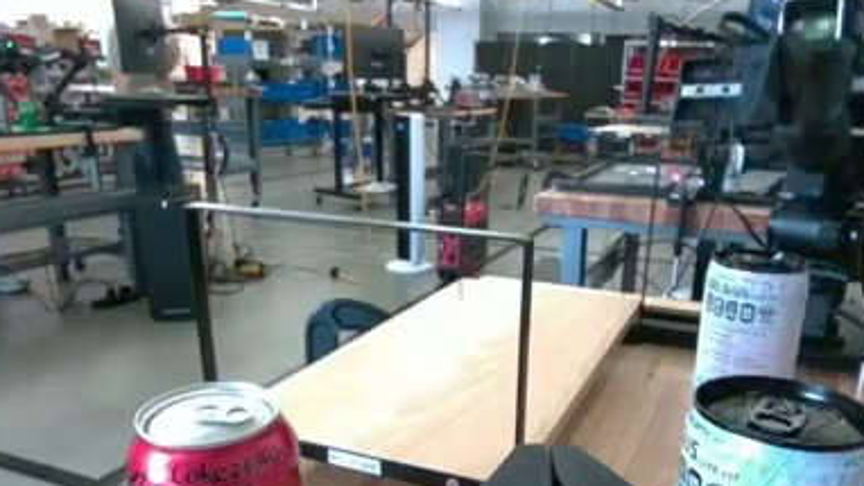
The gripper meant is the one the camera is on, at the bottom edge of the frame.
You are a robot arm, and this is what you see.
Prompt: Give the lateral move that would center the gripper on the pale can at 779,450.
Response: 0.072 metres to the right.

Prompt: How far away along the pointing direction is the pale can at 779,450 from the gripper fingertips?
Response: 0.087 metres.

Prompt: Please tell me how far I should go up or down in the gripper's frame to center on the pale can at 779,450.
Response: 0.041 metres down.

